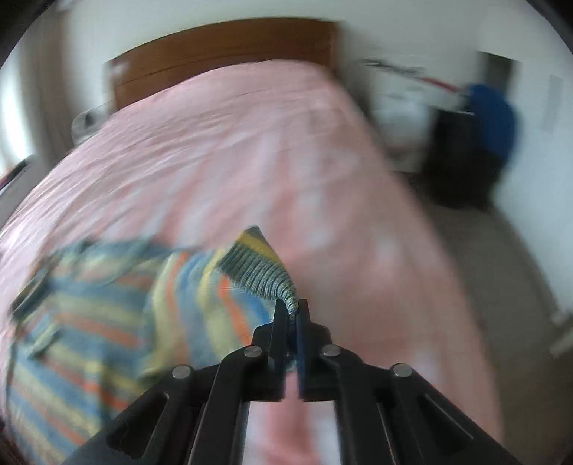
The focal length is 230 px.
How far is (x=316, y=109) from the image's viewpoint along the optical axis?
91.1 centimetres

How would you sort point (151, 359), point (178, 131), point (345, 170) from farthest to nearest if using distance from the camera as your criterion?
point (178, 131)
point (345, 170)
point (151, 359)

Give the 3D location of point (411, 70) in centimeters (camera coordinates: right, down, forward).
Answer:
(84.1, -112.7, 109.4)

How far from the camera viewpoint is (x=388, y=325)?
0.221 meters

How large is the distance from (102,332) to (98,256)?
15.2 centimetres

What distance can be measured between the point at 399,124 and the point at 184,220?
4.306 feet

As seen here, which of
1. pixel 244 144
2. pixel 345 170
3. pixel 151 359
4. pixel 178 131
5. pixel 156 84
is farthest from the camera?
pixel 156 84

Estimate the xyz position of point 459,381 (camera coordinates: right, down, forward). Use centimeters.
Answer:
(20.5, 17.1, 16.7)

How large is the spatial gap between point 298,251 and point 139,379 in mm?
251

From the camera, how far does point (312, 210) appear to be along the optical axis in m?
0.347

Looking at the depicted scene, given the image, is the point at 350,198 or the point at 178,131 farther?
the point at 178,131

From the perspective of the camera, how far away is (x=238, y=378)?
0.198 ft

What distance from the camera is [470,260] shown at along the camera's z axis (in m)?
0.972

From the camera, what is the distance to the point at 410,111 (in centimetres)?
109.1

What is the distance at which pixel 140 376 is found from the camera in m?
0.172

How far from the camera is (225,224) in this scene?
0.337 meters

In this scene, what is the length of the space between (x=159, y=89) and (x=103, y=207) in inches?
54.72

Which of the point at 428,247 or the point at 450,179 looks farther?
the point at 450,179

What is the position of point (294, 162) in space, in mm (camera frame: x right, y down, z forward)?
(17, -148, 467)

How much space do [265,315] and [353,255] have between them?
14.0 cm

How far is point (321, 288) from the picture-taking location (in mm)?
259

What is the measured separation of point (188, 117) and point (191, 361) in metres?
1.021

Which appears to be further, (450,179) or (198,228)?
(450,179)
